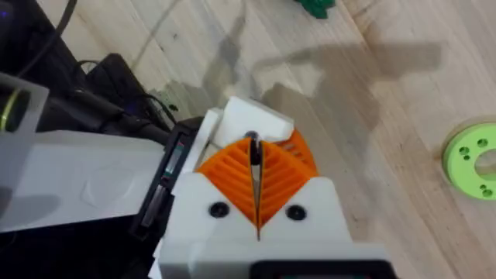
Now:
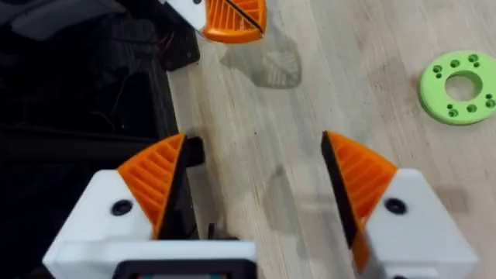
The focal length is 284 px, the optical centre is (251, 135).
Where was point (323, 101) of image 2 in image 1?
[343, 191]
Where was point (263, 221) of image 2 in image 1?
out of view
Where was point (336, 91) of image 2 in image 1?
[355, 179]
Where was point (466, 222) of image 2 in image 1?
out of view
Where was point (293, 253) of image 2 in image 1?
out of view
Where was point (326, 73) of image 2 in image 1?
[339, 160]
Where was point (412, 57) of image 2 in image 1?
[430, 131]
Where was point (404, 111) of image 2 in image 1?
[431, 189]
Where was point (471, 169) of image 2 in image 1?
out of view
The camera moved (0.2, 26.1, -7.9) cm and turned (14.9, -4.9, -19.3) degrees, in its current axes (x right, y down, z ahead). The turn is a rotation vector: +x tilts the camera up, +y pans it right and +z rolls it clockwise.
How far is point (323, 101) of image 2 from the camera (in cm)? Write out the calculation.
Same point in image 1: (343, 191)
Lens distortion: small
Without the rotation = (343, 191) rotated by (-14.9, 4.9, 19.3) degrees = (341, 313)
Shift in y = 313 − 101 = 212 px
Pixels from centre = 313 − 135 = 178 px
Depth = (focal length × move down − pixels from centre × move ahead) / shift = (284 × 26.1 − 178 × (-7.9)) / 212 = (7412.4 − (-1406.2)) / 212 = 8818.6 / 212 = 41.6 cm
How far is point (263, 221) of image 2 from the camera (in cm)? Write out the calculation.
Same point in image 1: out of view, so can't triangulate
Depth ≈ 42.4 cm
